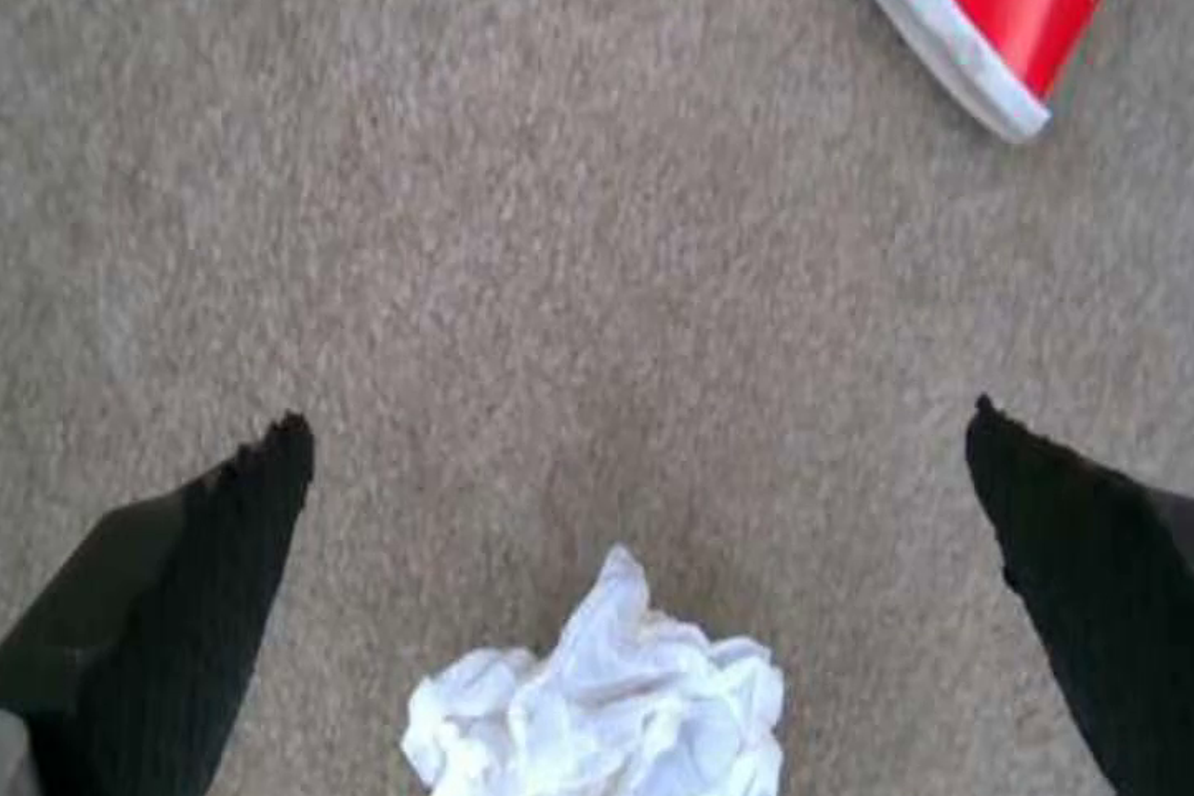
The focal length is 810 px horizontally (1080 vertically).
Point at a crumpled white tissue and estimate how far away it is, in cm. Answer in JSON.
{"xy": [597, 778], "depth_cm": 16.9}
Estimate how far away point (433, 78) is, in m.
0.190
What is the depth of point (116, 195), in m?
0.184
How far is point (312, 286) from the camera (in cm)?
18.7
